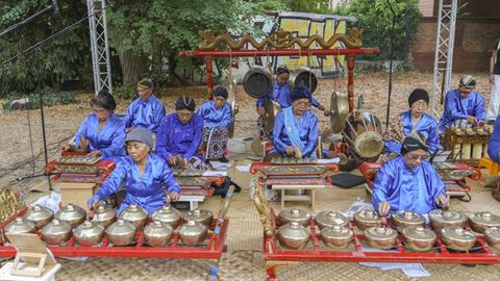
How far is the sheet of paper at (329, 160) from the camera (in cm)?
464.5
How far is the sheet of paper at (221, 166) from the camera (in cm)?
624.2
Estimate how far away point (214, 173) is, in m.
4.73
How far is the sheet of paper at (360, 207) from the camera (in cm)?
476.6
